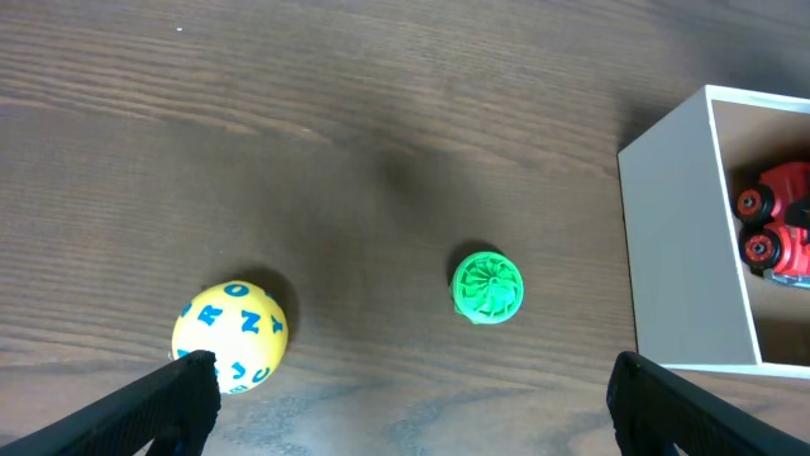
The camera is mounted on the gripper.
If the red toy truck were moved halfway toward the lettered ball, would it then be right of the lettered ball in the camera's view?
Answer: yes
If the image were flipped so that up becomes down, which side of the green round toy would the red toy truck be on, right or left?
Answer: right
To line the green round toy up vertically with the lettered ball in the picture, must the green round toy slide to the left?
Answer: yes
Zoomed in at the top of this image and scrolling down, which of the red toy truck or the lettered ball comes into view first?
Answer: the red toy truck
